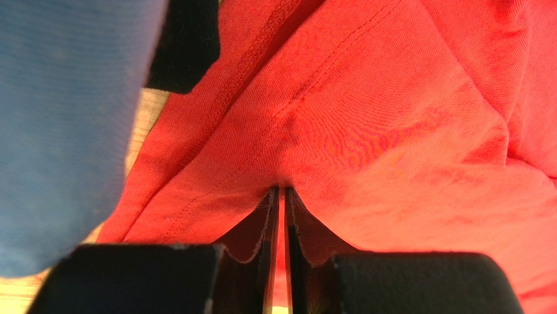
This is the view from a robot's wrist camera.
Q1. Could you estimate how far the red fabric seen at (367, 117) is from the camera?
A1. 0.142 m.

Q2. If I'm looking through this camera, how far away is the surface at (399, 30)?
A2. 0.123 m.

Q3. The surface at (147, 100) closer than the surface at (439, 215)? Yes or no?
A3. Yes.

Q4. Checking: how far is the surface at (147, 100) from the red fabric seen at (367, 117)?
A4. 0.101 m.

